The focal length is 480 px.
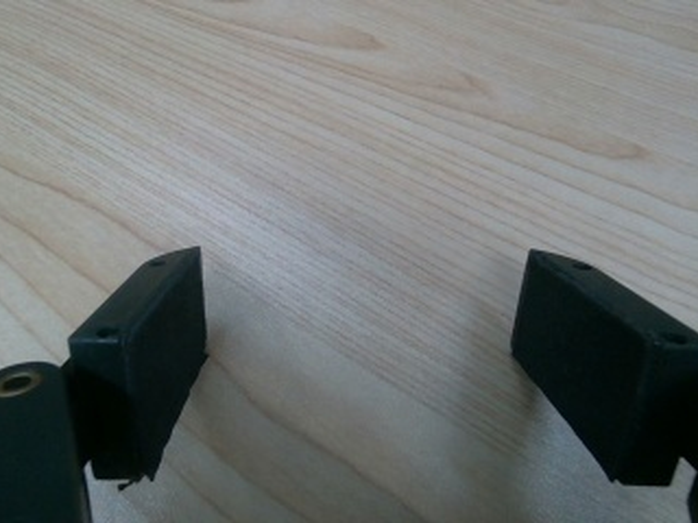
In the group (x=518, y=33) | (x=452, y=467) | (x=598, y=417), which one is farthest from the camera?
(x=518, y=33)

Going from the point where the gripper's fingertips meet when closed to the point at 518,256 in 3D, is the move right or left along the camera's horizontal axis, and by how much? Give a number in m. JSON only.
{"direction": "right", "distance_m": 0.041}

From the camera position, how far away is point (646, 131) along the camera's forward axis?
0.463 ft

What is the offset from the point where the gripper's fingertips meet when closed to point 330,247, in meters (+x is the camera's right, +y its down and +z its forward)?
(-0.005, -0.010, 0.004)

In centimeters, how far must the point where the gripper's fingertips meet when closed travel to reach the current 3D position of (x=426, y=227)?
2.6

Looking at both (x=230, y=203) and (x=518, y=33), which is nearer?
(x=230, y=203)

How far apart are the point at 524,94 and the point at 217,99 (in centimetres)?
9.2

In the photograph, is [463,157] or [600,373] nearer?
[600,373]

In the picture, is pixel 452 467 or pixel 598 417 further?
pixel 452 467

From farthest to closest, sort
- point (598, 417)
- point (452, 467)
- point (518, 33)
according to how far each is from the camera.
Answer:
point (518, 33), point (452, 467), point (598, 417)

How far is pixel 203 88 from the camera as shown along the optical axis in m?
0.141

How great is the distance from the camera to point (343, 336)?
0.106m

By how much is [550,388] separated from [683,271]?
0.061 metres

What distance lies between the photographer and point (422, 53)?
153 mm

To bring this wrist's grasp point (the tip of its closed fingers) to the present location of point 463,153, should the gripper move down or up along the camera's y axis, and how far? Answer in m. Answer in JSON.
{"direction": "up", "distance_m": 0.036}

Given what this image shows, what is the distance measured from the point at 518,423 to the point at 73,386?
0.083 m

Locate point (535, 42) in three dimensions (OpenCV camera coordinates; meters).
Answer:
(0.060, -0.071, 0.158)

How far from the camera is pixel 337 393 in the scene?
100mm

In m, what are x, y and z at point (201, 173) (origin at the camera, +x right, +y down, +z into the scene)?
(-0.040, -0.024, 0.125)

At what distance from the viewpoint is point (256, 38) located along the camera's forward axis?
0.153 meters

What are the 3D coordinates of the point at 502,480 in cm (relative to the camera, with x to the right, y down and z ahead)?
(3.0, 4.3, 9.4)

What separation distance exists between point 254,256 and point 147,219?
0.030 metres

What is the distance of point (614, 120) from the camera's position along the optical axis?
5.61 inches

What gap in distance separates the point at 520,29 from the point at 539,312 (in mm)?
116

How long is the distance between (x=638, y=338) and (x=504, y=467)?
0.044 meters

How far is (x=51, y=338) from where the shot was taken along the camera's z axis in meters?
0.101

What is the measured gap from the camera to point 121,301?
0.219ft
